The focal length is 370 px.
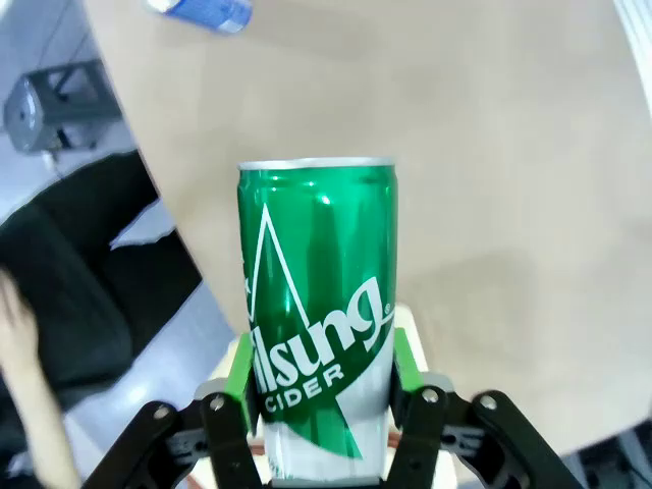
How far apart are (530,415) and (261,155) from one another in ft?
1.675

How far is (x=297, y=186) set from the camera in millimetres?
94

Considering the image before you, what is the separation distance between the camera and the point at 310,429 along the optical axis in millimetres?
113

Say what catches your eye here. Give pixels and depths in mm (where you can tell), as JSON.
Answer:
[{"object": "green can", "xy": [316, 295], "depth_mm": 101}, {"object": "blue can", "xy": [199, 9]}]

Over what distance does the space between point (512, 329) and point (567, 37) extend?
34.4cm

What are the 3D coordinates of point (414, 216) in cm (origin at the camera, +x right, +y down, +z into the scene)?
(9.5, -3.6, 38.2)

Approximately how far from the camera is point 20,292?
0.429 meters

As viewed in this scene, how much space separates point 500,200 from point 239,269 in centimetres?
31.4

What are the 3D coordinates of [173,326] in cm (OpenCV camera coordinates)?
(-73.2, 36.7, 166.8)

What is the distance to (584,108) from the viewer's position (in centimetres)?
30.0

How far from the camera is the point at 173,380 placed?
5.967 ft

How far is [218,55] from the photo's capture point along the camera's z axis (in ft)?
1.165

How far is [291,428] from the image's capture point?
0.375 ft

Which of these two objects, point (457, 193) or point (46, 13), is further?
point (46, 13)

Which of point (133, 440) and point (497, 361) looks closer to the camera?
point (133, 440)

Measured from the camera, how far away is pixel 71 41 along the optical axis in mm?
1221

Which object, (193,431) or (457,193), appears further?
(457,193)

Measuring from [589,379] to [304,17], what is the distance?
58.7 centimetres
